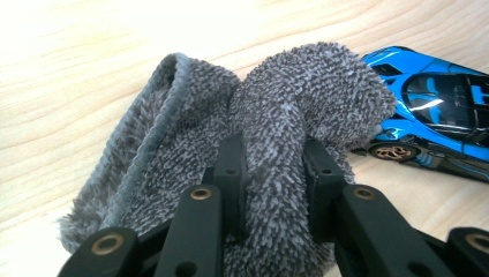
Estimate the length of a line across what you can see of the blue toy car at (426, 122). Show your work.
Real size: about 6.6 cm
Edge pixels: (426, 55), (426, 166)
Apparent size = 166 - 55 = 111 px
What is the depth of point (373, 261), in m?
0.048
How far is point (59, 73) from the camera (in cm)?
14.5
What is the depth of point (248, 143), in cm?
7.6
